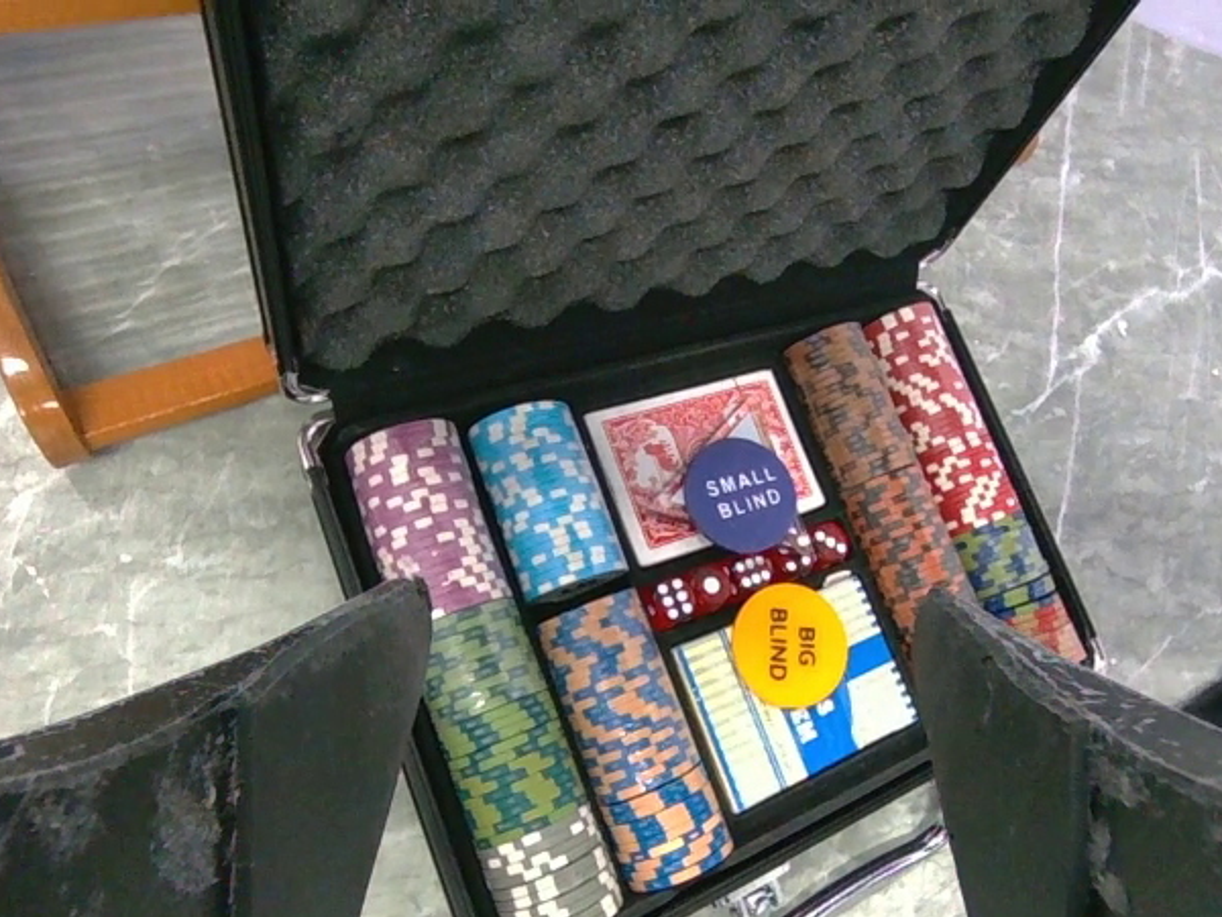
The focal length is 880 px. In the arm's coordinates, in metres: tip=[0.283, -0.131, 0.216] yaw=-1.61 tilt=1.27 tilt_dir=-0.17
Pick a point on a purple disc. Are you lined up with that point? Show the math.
Purple disc: at (738, 488)
Spot straight below the gripper: (491, 700)
Offset right in the image ≈ 0.091 m
Offset up in the image ≈ 0.090 m
Image right, in the arm's axes = (cos(yaw), sin(yaw)) = (cos(-1.61), sin(-1.61)) = (-0.039, -0.999)
Image up, in the arm's axes = (-sin(yaw), cos(yaw)) = (0.999, -0.039)
Move = offset right × image right + offset up × image up = 0.091 × (-0.039, -0.999) + 0.090 × (0.999, -0.039) = (0.086, -0.094) m
New position = tip + move = (0.283, -0.131) + (0.086, -0.094) = (0.369, -0.225) m
Length of the move = √(0.086² + (-0.094)²) = 0.127 m
Lined up (within 0.02 m)? 0.127 ≥ 0.02, so no
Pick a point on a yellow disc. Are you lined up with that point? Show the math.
Yellow disc: at (791, 636)
Spot straight below the gripper: (491, 700)
Offset right in the image ≈ 0.116 m
Offset up in the image ≈ 0.033 m
Image right, in the arm's axes = (cos(yaw), sin(yaw)) = (cos(-1.61), sin(-1.61)) = (-0.039, -0.999)
Image up, in the arm's axes = (-sin(yaw), cos(yaw)) = (0.999, -0.039)
Move = offset right × image right + offset up × image up = 0.116 × (-0.039, -0.999) + 0.033 × (0.999, -0.039) = (0.028, -0.117) m
New position = tip + move = (0.283, -0.131) + (0.028, -0.117) = (0.311, -0.248) m
Length of the move = √(0.028² + (-0.117)²) = 0.120 m
Lined up (within 0.02 m)? 0.120 ≥ 0.02, so no
